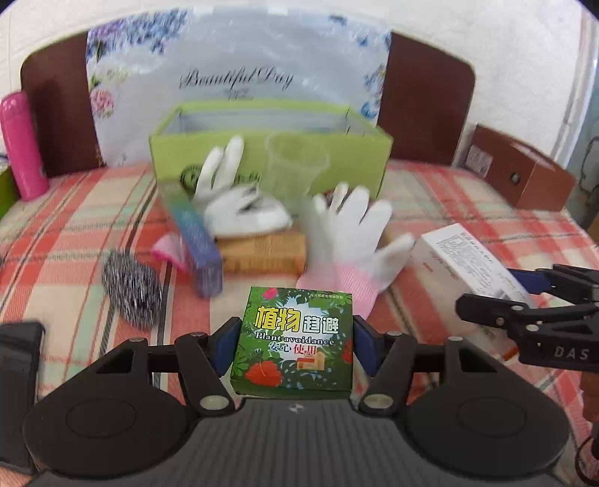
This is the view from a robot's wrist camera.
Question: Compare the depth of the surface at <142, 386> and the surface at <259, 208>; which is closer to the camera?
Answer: the surface at <142, 386>

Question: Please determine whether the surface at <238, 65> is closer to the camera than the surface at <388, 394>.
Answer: no

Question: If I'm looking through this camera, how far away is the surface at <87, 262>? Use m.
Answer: 0.228 m

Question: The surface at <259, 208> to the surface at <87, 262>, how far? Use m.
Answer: 0.191 m

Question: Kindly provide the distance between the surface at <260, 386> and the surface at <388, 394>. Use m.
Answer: 0.065 m

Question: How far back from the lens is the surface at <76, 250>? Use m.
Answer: 0.236 m

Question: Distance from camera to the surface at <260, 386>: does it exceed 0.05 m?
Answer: yes

